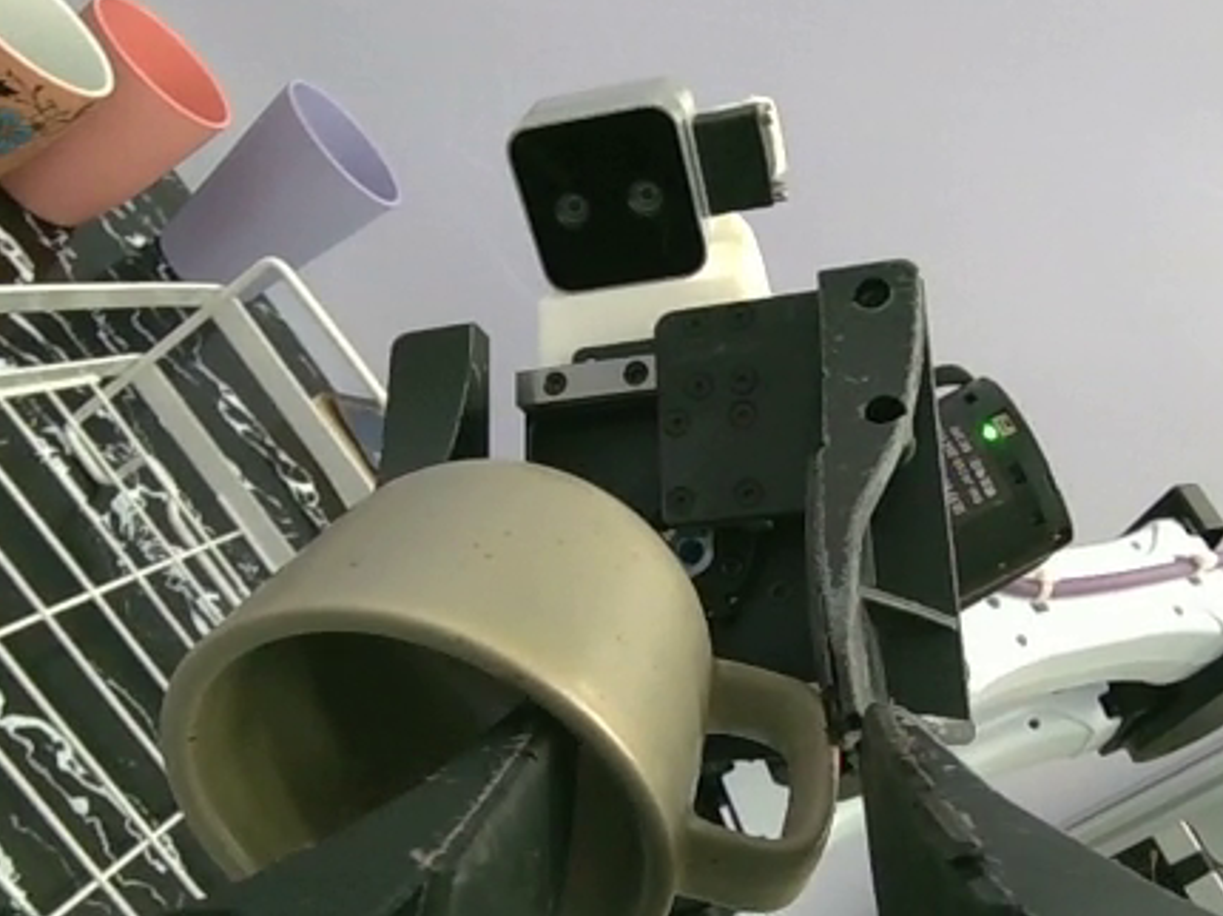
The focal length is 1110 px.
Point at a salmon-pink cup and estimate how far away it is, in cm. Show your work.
Location: (166, 106)
Endpoints: (20, 202), (183, 39)
Apparent size = √((183 - 20)² + (202 - 39)²) = 231 px
Physical size ≈ 12.2 cm
Depth = focal length × physical size / apparent size = 1110 × 12.2 / 231 = 58.6 cm
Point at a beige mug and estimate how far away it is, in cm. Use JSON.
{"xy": [482, 587], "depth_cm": 12.8}
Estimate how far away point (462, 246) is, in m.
0.795
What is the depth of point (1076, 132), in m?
0.728
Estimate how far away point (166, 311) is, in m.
0.636
